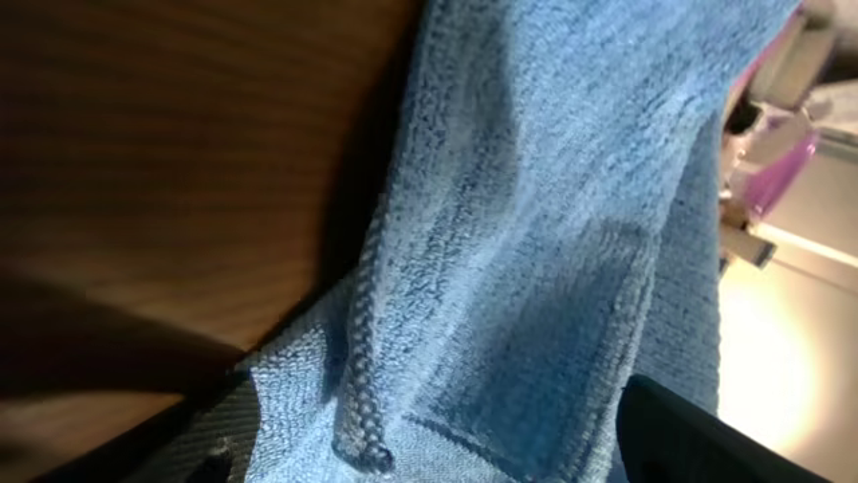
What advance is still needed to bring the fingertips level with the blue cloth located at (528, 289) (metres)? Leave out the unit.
0.053
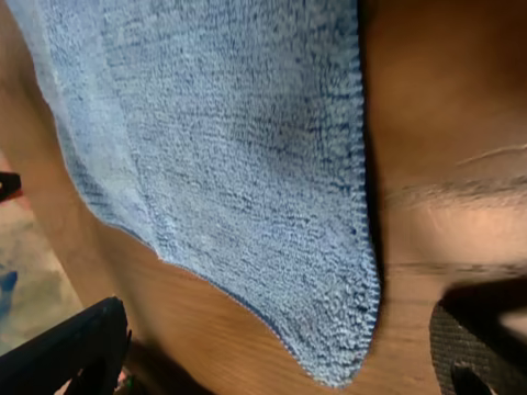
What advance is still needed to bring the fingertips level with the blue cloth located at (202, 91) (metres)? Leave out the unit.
0.054
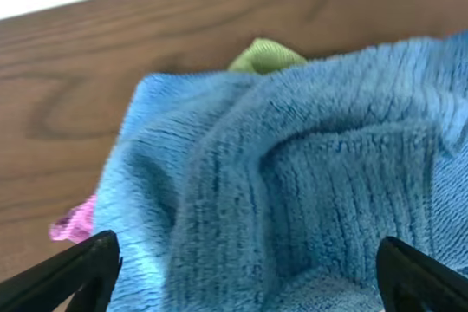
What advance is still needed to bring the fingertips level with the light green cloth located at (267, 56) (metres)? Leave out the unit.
0.123
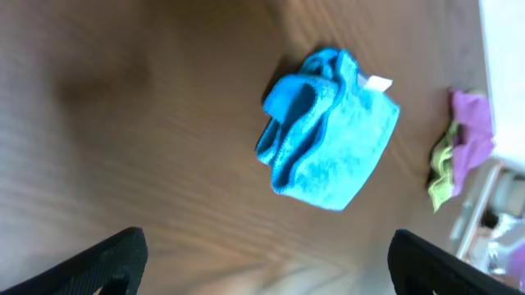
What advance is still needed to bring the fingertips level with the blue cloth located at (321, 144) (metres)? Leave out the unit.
0.124
